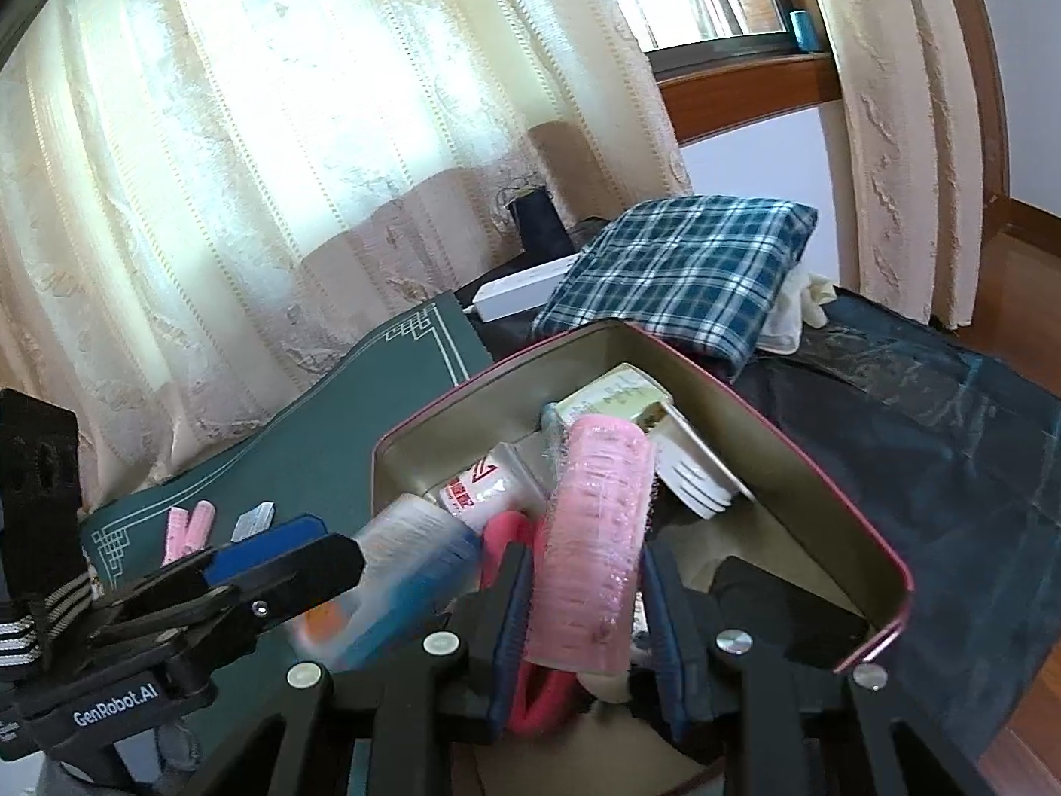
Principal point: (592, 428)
In the camera's frame, with x right, y down, z forward, what is the (x, y, z) position of the pink roller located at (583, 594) in cm? (0.0, 3.9, 10.9)
